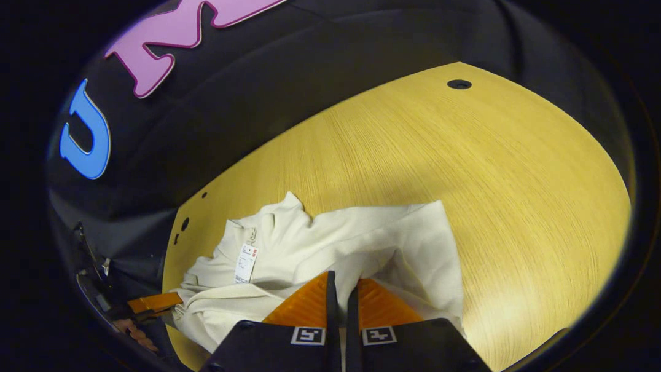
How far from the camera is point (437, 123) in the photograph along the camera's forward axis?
0.922ft

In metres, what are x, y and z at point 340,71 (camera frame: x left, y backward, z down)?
(-0.021, -0.382, -0.298)

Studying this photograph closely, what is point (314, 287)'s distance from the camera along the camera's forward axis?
0.363ft

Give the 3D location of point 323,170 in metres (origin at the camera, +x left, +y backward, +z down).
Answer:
(0.012, -0.337, -0.030)

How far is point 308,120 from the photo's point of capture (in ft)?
1.574

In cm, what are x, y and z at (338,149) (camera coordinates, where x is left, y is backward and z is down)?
(-1.5, -35.5, -7.7)

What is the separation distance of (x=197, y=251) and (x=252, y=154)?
0.332 meters

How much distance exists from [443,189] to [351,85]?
1.201ft

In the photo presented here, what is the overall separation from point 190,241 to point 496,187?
2.164 ft

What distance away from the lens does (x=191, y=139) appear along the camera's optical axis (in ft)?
1.281

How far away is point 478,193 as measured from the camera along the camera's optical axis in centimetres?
18.1

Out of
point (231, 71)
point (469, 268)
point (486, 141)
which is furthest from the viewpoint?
point (231, 71)

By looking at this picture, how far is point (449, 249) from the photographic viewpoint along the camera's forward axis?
15.3cm

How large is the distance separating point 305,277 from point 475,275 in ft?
0.586

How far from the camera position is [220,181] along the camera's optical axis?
1.724 ft

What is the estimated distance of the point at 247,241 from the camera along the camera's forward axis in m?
0.295

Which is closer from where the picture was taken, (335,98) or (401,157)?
(401,157)

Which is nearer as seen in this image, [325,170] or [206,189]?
[325,170]

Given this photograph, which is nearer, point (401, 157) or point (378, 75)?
point (401, 157)

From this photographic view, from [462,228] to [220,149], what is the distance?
1.793ft

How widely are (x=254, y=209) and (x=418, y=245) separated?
305 mm

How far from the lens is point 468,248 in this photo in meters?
0.154

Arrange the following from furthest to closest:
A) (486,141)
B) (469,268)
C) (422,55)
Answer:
(422,55)
(486,141)
(469,268)
